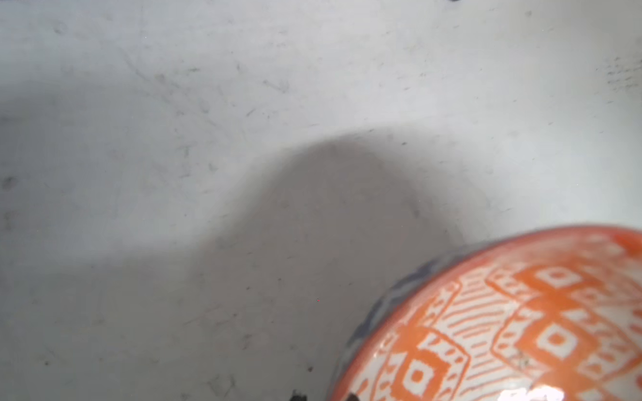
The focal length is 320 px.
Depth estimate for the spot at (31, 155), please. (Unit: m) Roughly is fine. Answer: Depth: 0.10 metres.
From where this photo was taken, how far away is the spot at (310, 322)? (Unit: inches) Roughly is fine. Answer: Approximately 5 inches.
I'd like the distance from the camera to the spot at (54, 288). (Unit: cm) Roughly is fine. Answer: 10 centimetres, roughly.
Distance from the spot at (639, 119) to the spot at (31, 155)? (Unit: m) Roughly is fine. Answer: My estimate is 0.28 metres.
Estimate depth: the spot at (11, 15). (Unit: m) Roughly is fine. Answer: Close to 0.11 metres.
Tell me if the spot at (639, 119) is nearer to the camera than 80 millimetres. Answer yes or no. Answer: No
